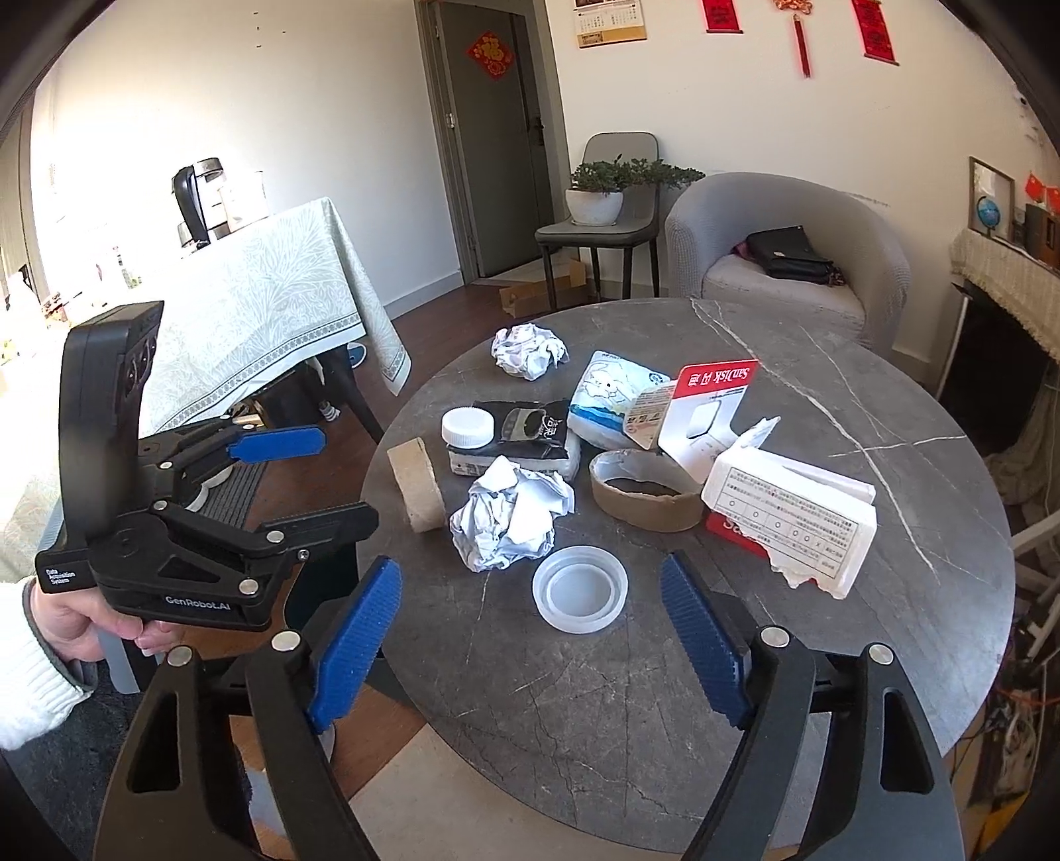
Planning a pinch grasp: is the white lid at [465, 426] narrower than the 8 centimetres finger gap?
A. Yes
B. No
A
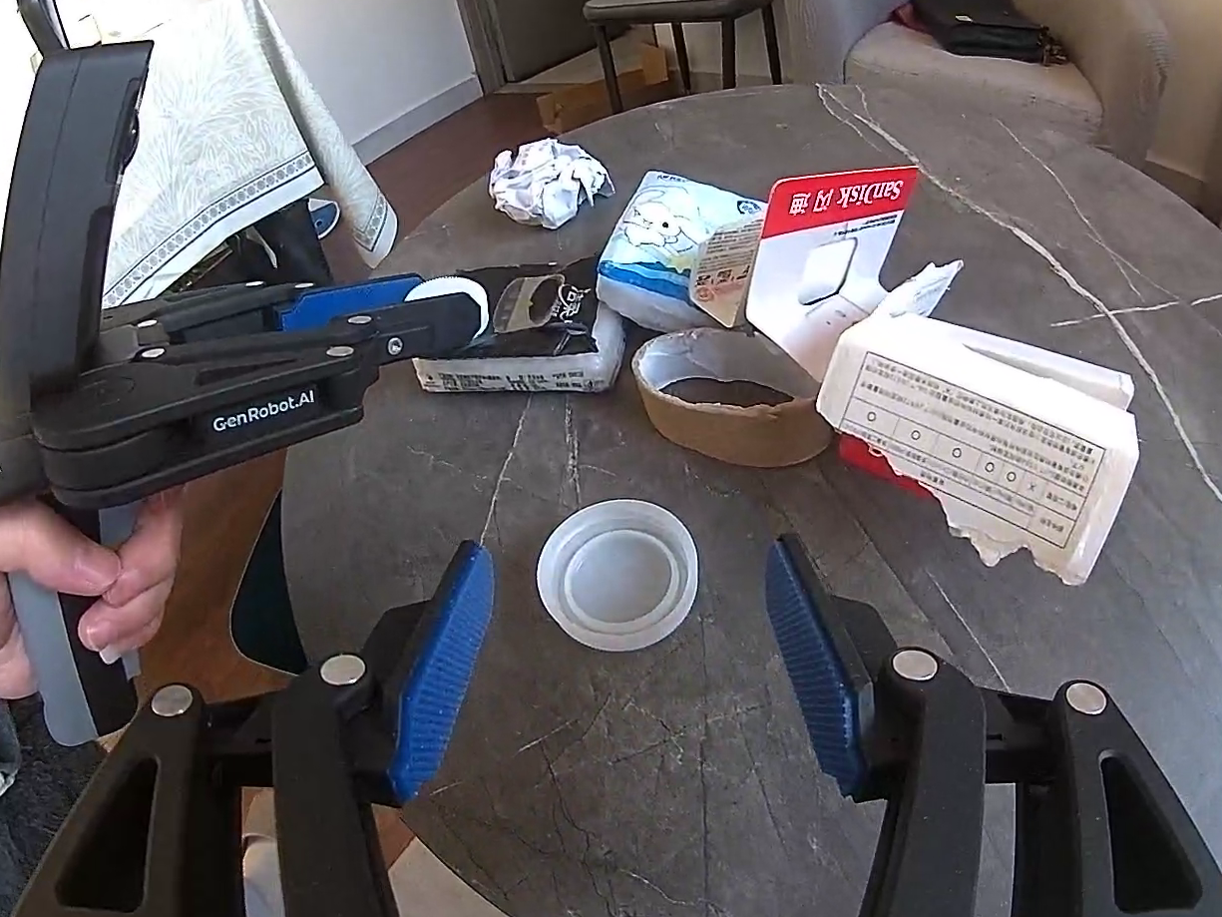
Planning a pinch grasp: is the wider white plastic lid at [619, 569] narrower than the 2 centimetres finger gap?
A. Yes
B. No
B
